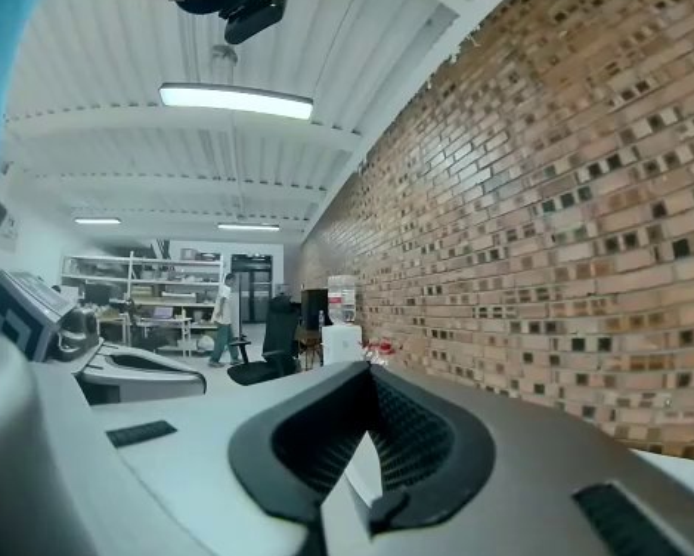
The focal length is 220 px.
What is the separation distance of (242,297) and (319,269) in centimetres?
206.9

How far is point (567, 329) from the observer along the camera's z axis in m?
0.55

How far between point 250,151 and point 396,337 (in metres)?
2.74

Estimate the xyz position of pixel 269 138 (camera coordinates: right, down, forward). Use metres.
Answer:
(-0.952, -1.605, 2.275)

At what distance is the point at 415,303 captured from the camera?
53.80 inches

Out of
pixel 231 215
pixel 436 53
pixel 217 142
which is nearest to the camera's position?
pixel 436 53

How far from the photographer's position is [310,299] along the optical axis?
2683 mm

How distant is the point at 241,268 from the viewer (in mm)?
4671

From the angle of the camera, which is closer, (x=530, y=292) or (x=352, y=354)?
(x=530, y=292)

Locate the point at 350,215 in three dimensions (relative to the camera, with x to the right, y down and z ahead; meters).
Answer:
(0.033, -0.688, 2.381)

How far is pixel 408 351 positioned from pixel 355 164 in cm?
191.1

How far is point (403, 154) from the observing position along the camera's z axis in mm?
1397

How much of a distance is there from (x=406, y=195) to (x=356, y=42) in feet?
4.18

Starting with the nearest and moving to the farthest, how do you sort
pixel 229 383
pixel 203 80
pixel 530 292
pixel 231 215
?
pixel 530 292, pixel 203 80, pixel 229 383, pixel 231 215

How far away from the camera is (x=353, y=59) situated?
1.29 m

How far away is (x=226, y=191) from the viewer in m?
3.17

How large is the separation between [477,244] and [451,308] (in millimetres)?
361

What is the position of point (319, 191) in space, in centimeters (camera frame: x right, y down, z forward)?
(-48.5, -145.2, 360.0)

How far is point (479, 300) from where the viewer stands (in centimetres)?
91.3

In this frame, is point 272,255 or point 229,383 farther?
point 272,255

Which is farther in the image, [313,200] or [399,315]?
[313,200]

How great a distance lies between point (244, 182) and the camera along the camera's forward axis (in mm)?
3205

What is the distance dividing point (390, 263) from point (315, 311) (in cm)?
133.5
